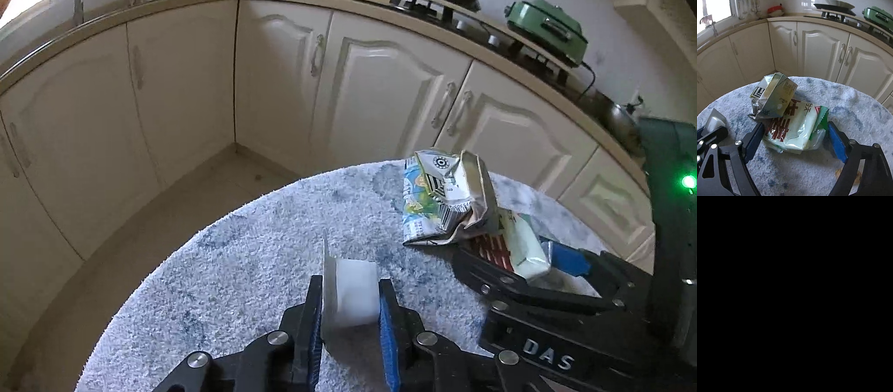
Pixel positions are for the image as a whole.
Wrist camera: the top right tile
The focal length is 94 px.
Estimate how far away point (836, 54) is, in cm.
52.7
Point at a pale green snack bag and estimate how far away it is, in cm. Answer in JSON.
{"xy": [795, 129], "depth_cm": 9.9}
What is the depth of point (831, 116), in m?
0.126
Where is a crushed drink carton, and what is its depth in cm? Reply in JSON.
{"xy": [773, 98], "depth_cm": 10.8}
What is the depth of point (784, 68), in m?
1.057
